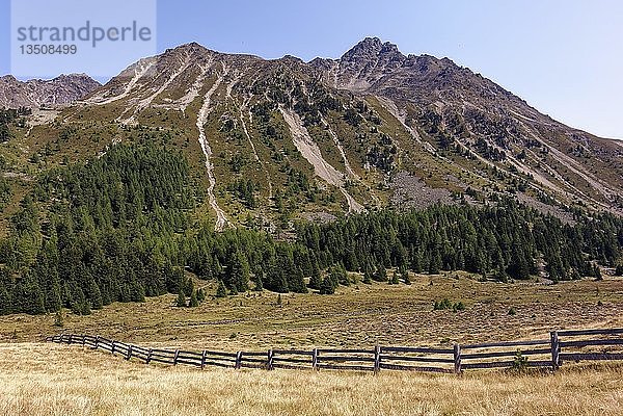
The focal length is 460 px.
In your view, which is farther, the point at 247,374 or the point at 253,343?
the point at 253,343

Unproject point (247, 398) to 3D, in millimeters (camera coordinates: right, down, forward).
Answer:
(-2148, 6409, 15414)

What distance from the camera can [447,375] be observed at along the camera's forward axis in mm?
21047

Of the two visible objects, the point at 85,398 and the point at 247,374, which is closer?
the point at 85,398

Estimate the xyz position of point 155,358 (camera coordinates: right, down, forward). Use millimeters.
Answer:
(-12915, 12400, 37875)

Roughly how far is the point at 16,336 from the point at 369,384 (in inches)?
2469

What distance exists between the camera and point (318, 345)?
43.0 meters

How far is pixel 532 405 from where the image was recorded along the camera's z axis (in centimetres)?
1260

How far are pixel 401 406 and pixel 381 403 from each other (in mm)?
769

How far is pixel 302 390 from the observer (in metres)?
17.4

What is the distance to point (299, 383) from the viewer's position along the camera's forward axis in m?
19.8

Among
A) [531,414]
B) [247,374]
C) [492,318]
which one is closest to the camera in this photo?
[531,414]

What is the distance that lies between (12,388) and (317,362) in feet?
48.1

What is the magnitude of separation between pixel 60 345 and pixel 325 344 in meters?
27.8

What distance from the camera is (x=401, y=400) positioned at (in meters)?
14.4

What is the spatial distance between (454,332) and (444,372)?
26.7m

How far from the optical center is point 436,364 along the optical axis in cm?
3111

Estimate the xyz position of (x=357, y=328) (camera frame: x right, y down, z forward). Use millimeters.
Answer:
(5785, 15015, 57375)

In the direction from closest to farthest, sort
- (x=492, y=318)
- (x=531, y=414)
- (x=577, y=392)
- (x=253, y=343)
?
1. (x=531, y=414)
2. (x=577, y=392)
3. (x=253, y=343)
4. (x=492, y=318)

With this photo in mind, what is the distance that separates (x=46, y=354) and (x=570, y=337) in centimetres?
4327

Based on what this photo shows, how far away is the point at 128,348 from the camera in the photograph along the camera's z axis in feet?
126

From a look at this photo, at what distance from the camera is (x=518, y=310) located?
69.9m

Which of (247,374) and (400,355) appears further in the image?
(400,355)
